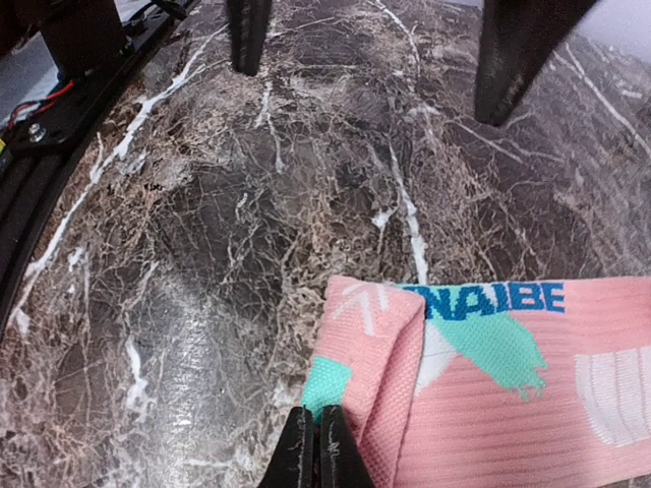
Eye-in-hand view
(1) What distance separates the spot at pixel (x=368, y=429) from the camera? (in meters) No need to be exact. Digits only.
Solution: 0.09
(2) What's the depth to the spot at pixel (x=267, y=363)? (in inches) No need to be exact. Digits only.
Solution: 5
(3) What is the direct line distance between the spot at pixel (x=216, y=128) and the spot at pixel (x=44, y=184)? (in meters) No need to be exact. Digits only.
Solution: 0.11
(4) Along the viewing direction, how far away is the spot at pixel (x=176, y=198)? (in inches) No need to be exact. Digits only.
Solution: 6
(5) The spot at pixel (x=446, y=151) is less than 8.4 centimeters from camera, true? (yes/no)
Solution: no
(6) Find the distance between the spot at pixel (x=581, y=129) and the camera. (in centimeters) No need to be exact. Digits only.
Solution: 18
